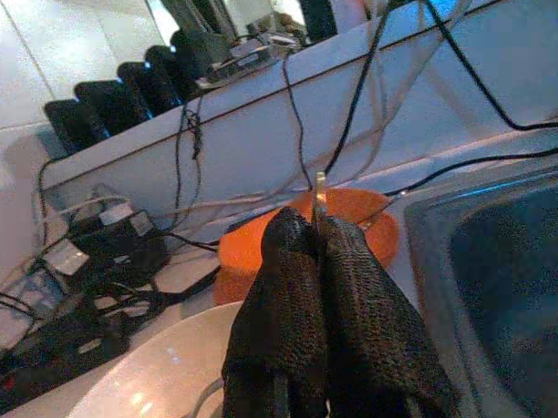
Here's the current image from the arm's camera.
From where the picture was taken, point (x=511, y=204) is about 41.3 cm away.
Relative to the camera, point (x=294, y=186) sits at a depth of 56.3 cm.
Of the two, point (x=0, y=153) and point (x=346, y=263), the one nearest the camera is point (x=346, y=263).
